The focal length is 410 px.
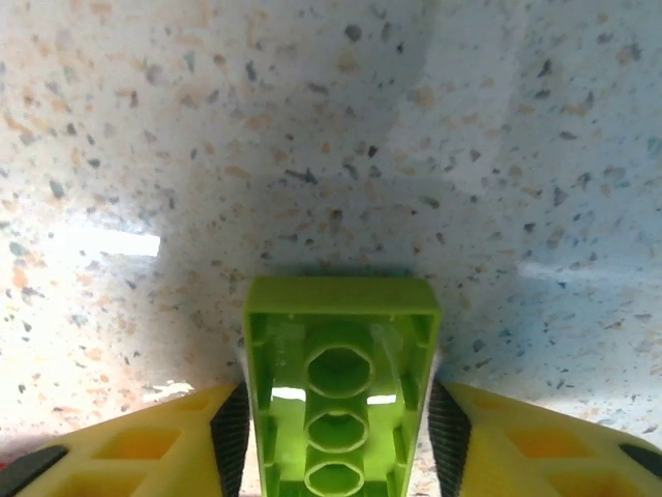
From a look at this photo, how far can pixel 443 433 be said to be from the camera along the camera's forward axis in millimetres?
82

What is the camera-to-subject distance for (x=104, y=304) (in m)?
0.080

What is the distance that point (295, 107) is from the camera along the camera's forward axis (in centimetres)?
6.3

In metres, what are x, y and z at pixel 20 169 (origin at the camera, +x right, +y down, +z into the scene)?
(-0.052, -0.014, 0.067)

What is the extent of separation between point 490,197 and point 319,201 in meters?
0.030

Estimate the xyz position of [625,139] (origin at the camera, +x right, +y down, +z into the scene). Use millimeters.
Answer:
(48, -19, 66)

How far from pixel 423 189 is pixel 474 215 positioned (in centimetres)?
1.1

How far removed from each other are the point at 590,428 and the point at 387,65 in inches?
2.65

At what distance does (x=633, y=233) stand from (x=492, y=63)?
1.67 inches

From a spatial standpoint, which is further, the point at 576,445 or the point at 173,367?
the point at 173,367

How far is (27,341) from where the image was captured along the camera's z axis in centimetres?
8.4

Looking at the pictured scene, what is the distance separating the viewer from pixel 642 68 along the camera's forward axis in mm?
61

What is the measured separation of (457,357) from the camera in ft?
0.288

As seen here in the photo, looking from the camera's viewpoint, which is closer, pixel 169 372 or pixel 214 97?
pixel 214 97

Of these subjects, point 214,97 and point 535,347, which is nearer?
point 214,97

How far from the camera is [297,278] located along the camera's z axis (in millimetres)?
73

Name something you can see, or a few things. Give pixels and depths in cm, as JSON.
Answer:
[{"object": "green lego", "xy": [338, 343], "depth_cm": 6.9}]

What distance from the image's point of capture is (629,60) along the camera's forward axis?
60 mm
